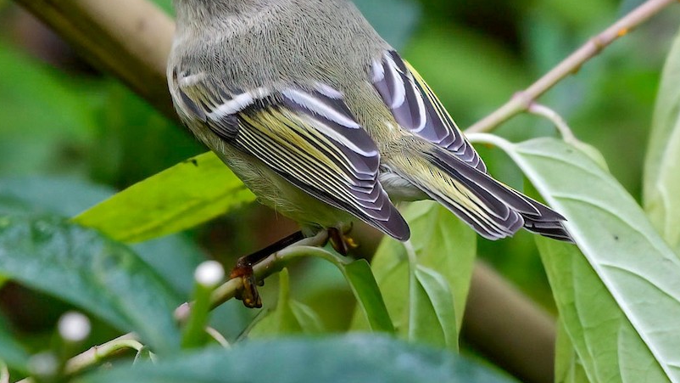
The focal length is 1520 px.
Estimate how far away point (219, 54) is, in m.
0.35
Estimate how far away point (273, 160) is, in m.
0.32
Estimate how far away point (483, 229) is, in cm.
27.9
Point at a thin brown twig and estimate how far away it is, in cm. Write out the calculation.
Pixel: (214, 301)
Edges: (65, 372), (326, 235)
Size in pixels = sqrt((326 - 65)^2 + (372 - 235)^2) = 295 px
True size ≈ 5.2 cm
Depth = focal length * true size / size in pixels = 1520 * 5.2 / 295 = 26.8 cm
